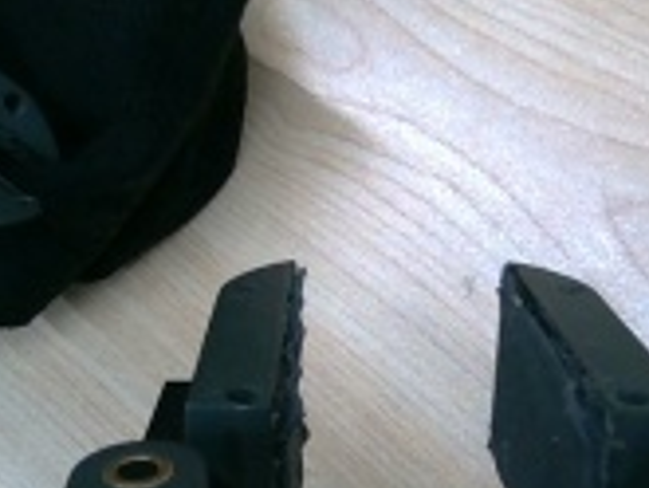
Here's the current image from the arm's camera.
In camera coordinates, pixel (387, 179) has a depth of 153 millimeters.
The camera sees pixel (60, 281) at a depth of 150 millimeters.
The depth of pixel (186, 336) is 155 millimeters.
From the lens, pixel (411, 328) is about 144 millimeters away.
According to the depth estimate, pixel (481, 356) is 139 millimeters from the camera.
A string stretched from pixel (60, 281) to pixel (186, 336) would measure 24 millimeters.
